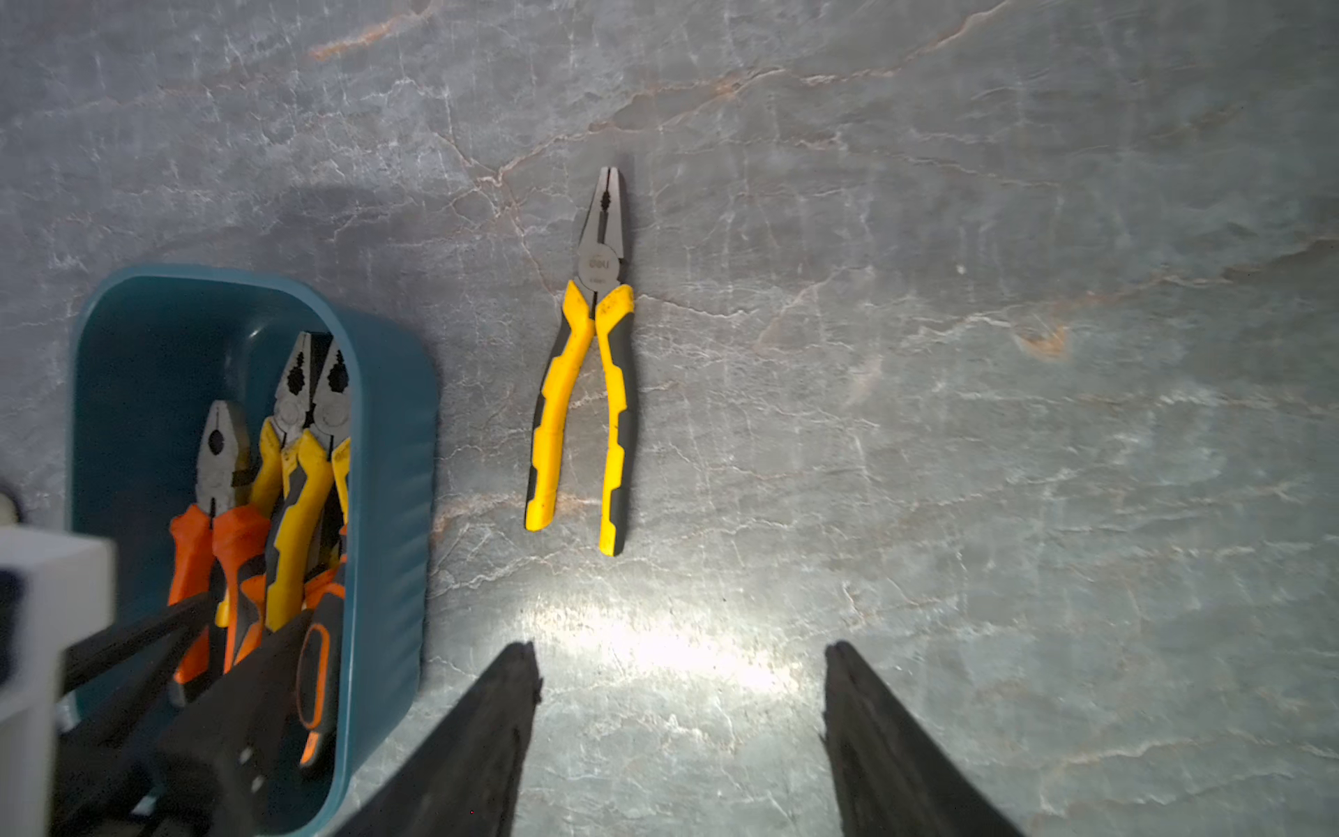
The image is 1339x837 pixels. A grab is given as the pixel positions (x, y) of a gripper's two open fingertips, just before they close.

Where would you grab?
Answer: [[538, 355], [660, 372]]

